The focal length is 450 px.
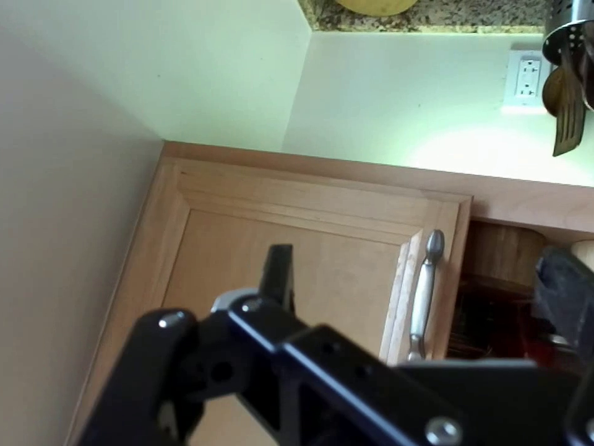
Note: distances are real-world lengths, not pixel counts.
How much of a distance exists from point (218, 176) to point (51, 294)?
0.201m

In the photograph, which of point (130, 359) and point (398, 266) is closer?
point (130, 359)

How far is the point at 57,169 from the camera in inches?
17.92

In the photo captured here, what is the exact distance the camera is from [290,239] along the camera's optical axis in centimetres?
46.4

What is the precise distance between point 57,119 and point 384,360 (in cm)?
37.7

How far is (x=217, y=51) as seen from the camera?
65.5cm

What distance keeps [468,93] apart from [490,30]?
0.405 feet

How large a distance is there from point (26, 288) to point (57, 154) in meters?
0.129

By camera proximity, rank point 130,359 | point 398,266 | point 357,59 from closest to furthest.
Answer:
point 130,359
point 398,266
point 357,59

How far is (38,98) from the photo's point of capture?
429 millimetres

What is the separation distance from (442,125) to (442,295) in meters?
0.473

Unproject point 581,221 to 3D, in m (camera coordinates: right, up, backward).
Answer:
(0.250, 0.001, -0.380)

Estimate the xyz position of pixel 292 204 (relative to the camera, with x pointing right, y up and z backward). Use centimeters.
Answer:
(-0.4, 1.9, -46.4)

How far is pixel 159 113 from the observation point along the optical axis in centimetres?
57.0

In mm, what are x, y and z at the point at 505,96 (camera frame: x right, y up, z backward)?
(353, 214, -742)

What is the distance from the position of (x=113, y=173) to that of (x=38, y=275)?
0.130 metres

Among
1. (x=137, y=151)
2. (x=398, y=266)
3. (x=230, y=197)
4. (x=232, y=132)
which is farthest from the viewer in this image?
(x=232, y=132)

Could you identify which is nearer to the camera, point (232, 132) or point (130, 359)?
point (130, 359)

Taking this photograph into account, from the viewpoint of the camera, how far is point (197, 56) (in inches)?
24.32

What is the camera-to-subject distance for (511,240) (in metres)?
0.422

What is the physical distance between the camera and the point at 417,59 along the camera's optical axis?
32.42 inches

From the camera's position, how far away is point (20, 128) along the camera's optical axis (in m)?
0.418
